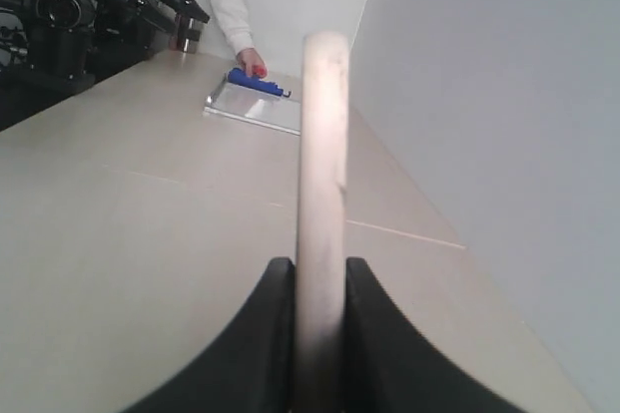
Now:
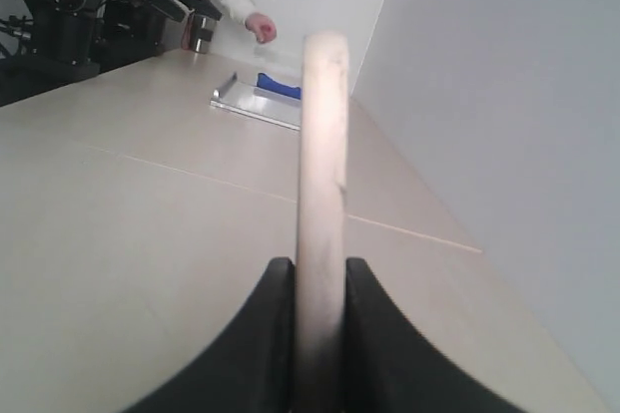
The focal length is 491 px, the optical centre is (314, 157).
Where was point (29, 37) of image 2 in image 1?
[25, 53]
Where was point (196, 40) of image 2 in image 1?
[183, 40]
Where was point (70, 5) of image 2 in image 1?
[65, 22]
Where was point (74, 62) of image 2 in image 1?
[71, 76]
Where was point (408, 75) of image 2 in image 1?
[394, 73]
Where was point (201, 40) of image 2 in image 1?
[188, 40]
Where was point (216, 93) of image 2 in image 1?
[209, 99]
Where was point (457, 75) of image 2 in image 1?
[440, 77]
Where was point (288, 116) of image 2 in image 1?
[279, 118]
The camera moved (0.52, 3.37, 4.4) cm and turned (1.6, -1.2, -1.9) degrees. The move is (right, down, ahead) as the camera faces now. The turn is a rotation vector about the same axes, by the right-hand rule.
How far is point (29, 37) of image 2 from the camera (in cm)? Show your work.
Match in image 1: (25, 53)
Lens distortion: small
Without the rotation = (25, 53) rotated by (-1.6, 1.2, 1.9) degrees = (44, 59)
Parallax in y = 59 - 37 = 22 px
Pixels from centre = 59 - 157 = -98 px
Depth = (focal length * move down - pixels from centre * move ahead) / parallax = (491 * 3.37 - (-98) * 4.4) / 22 = (1654.67 - (-431.2)) / 22 = 2085.87 / 22 = 94.8 cm
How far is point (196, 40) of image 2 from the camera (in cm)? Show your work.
Match in image 1: (183, 40)
Lens distortion: small
Without the rotation = (183, 40) rotated by (-1.6, 1.2, 1.9) degrees = (198, 51)
Parallax in y = 51 - 40 = 11 px
Pixels from centre = 51 - 157 = -106 px
Depth = (focal length * move down - pixels from centre * move ahead) / parallax = (491 * 3.37 - (-106) * 4.4) / 11 = (1654.67 - (-466.4)) / 11 = 2121.07 / 11 = 192.8 cm
